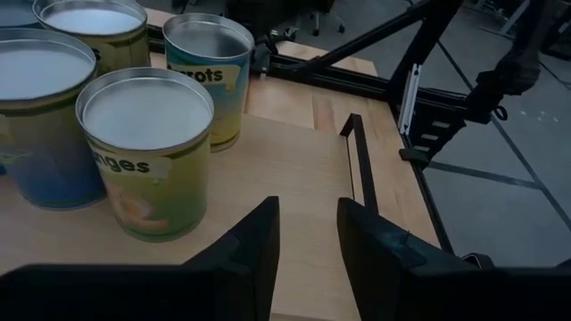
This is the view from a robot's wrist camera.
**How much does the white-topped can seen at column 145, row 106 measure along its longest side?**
11.4 centimeters.

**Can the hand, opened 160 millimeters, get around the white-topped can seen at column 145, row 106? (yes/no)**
Yes.

